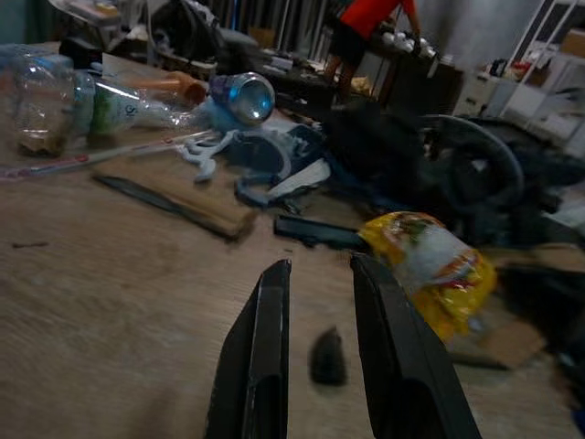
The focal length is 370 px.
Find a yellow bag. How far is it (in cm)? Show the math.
Position in the image: (430, 266)
Edges: (396, 212), (474, 313)
Apparent size = √((474 − 396)² + (313 − 212)²) = 128 px
Physical size ≈ 8.8 cm
Distance = focal length × physical size ÷ apparent size = 370 × 8.8 ÷ 128 = 25.4 cm
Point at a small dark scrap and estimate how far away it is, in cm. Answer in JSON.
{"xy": [325, 358], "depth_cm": 21.0}
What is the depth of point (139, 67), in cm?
69.0
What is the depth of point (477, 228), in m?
0.320
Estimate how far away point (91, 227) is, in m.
0.258
